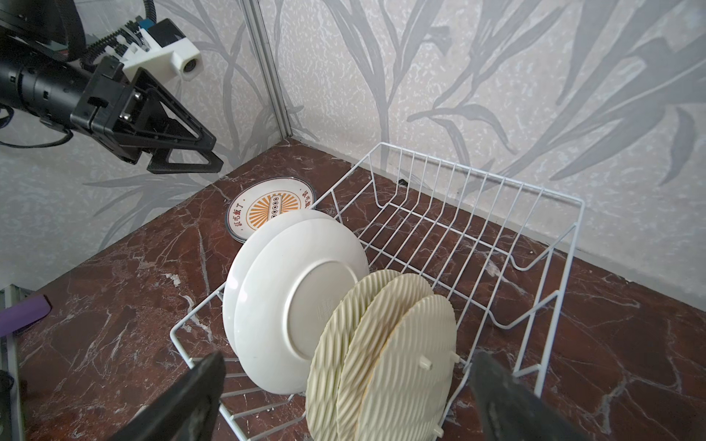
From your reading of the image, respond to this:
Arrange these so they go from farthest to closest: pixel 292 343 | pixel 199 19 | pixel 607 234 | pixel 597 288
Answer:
pixel 199 19 > pixel 607 234 > pixel 597 288 > pixel 292 343

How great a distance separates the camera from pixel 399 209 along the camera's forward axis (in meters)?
0.54

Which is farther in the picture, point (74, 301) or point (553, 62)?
point (74, 301)

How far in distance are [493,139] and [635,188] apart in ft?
0.65

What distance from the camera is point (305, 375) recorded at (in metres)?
0.28

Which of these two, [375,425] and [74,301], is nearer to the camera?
[375,425]

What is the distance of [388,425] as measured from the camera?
19.5cm

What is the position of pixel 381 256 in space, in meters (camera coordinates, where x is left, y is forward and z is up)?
(-0.066, 0.458, -0.059)

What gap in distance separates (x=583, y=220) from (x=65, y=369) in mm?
876

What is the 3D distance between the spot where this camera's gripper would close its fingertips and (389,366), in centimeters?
11.9

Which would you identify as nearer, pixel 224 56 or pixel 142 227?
pixel 142 227

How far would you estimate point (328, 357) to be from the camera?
21.2 centimetres

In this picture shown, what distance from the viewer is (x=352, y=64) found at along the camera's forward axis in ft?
1.81

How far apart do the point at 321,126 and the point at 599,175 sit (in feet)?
2.03

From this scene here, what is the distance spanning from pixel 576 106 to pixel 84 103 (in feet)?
1.88

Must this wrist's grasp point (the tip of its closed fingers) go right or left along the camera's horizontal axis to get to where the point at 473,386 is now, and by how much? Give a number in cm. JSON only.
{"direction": "right", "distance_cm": 4.8}

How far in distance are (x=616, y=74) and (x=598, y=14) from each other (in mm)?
70

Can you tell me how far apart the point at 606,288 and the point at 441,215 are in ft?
0.87

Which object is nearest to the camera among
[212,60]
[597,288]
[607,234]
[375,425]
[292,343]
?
[375,425]

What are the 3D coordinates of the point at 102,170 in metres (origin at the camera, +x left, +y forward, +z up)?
(0.550, 0.562, 0.110)

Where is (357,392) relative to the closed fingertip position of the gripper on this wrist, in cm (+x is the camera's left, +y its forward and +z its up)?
(-0.9, 10.9, -8.0)

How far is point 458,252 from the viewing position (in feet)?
1.47

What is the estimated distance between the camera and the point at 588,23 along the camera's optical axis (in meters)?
0.30

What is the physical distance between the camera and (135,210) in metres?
0.64

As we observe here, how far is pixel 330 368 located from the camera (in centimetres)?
21.2

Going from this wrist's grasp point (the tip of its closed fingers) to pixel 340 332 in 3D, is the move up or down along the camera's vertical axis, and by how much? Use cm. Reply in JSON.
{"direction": "down", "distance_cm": 4.0}

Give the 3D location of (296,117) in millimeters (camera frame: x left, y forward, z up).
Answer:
(155, 795, 313)
